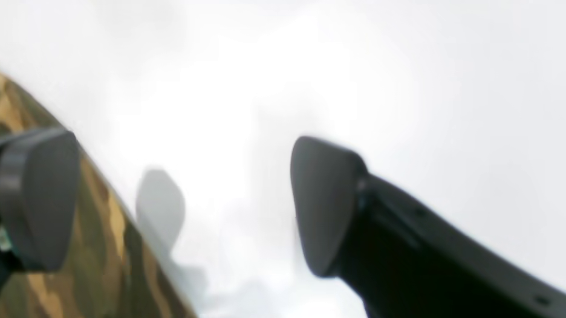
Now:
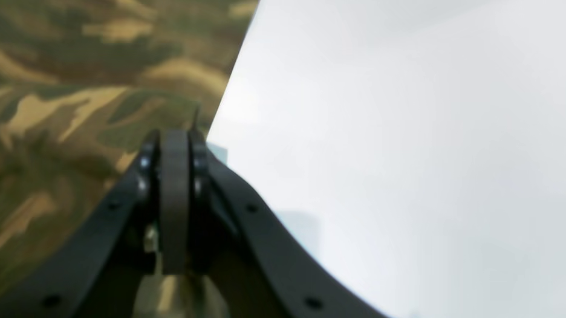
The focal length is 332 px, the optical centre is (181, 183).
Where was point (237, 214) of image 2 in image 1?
on the gripper
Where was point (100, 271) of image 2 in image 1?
on the gripper
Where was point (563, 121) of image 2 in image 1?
[267, 185]
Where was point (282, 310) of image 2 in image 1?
on the gripper
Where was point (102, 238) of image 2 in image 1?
on the gripper
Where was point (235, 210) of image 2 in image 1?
on the gripper
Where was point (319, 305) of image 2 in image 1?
on the gripper
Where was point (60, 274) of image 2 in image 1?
on the gripper
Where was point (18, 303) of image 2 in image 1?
on the gripper
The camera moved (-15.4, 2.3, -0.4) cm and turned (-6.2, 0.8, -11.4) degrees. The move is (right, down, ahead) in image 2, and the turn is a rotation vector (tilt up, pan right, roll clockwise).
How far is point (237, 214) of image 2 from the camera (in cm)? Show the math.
In image 1: it moves with the camera, so can't triangulate
Depth by eye ≈ 8.0 cm
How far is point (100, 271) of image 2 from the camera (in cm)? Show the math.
In image 1: it moves with the camera, so can't triangulate
Depth by eye ≈ 6.4 cm
